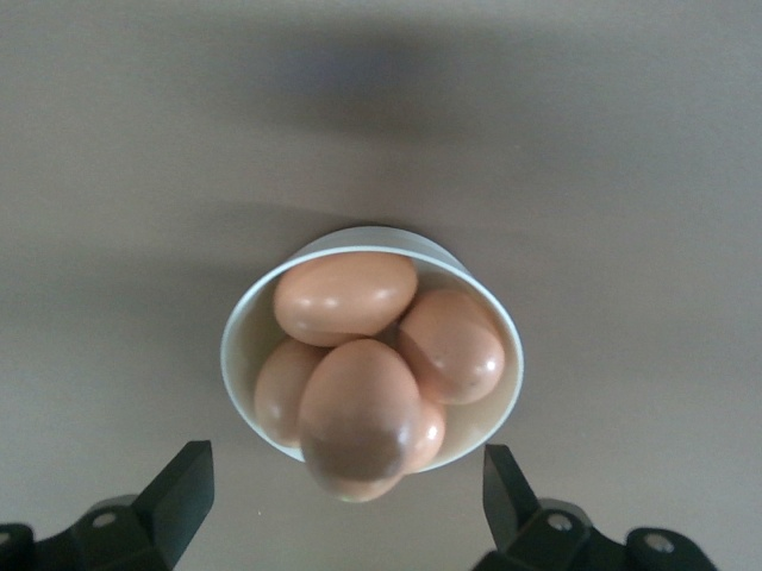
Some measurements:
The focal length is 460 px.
Should the round cream-white bowl at (x=243, y=346) be moved right or left so that it lands in the horizontal middle of the photo?
Answer: right
To get to the round cream-white bowl at (x=243, y=346) in this view, which way must the egg at (x=358, y=415) slide, left or right?
Answer: left
down or up in the image to keep the gripper away from the round cream-white bowl at (x=243, y=346)?
Answer: down
Would the fingertips stop short of the round cream-white bowl at (x=243, y=346) with the gripper advancing 14 millimeters? Answer yes or no.
Answer: yes
